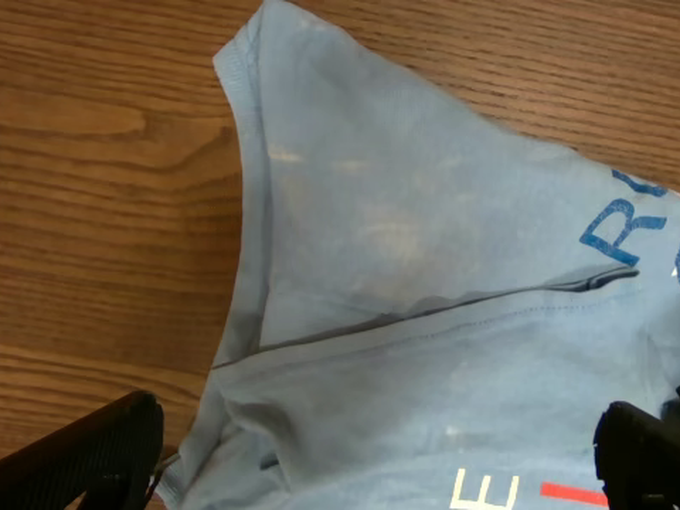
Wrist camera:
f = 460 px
- Could you estimate how far the spot at pixel 37,428 is from the camera?
a. 0.171 m
b. 0.248 m
- b. 0.248 m
- Could you estimate how far the spot at pixel 513,301 is from the camera?
a. 0.525 m
b. 0.332 m
c. 0.210 m
- c. 0.210 m
- Could you estimate how far the spot at pixel 204,179 is from the camera?
a. 0.221 m
b. 0.103 m
- a. 0.221 m
- Could you estimate how far the spot at pixel 539,204 is from the camera?
a. 0.983 m
b. 2.153 m
c. 0.449 m
d. 0.205 m
- d. 0.205 m
- Could you estimate how far the spot at pixel 417,323 is from the camera?
a. 0.221 m
b. 0.312 m
- a. 0.221 m
- Could you estimate how far the spot at pixel 17,99 is from the camera?
a. 0.138 m
b. 0.222 m
- b. 0.222 m
